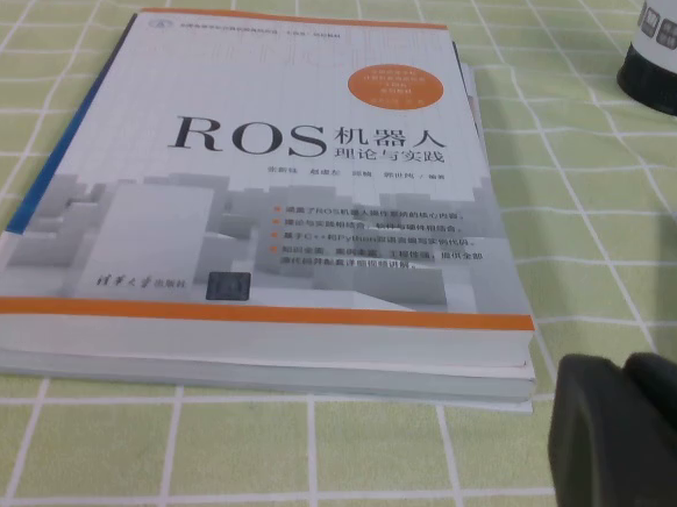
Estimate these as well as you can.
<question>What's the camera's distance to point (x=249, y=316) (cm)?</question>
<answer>24.5 cm</answer>
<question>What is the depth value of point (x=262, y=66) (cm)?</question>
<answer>38.6 cm</answer>
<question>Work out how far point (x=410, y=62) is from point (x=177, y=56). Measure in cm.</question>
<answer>13.0 cm</answer>
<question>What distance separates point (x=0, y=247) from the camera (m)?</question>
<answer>0.289 m</answer>
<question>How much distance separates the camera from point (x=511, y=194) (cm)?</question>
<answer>37.2 cm</answer>
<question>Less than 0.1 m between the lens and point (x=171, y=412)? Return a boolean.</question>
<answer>false</answer>
